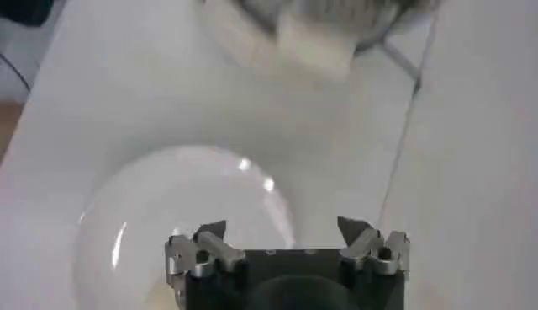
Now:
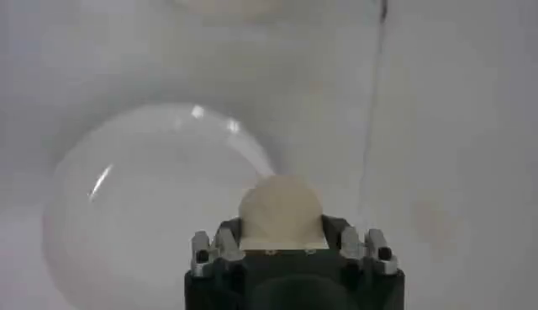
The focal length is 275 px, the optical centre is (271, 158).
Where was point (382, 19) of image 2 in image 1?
[413, 94]
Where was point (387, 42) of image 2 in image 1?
[415, 115]
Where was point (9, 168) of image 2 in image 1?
[59, 181]
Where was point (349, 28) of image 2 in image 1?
[381, 97]
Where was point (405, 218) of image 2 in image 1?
[410, 292]
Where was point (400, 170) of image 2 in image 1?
[411, 242]
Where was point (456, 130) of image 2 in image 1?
[472, 218]
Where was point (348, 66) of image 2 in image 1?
[375, 132]
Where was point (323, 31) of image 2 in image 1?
[357, 97]
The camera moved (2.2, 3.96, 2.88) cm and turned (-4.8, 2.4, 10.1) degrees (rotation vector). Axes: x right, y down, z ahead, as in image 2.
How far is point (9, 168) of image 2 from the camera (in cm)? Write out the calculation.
Match in image 1: (59, 181)
Lens distortion: small
Corrected for the turn = (59, 181) rotated by (4.8, -2.4, -10.1) degrees = (48, 197)
Shift in x = 48 - 9 = 39 px
Pixels from centre = 48 - 271 = -223 px
Depth = (focal length * move right - pixels from centre * move ahead) / shift = (275 * 2.2 - (-223) * 2.88) / 39 = (605 - (-642.24)) / 39 = 1247.24 / 39 = 32.0 cm
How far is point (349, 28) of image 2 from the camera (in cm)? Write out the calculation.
Match in image 1: (381, 97)
Lens distortion: small
Corrected for the turn = (381, 97) rotated by (4.8, -2.4, -10.1) degrees = (356, 56)
Shift in y = 56 - 28 = 28 px
Pixels from centre = 56 - 158 = -102 px
Depth = (focal length * move down - pixels from centre * move ahead) / shift = (275 * 3.96 - (-102) * 2.88) / 28 = (1089 - (-293.76)) / 28 = 1382.76 / 28 = 49.4 cm
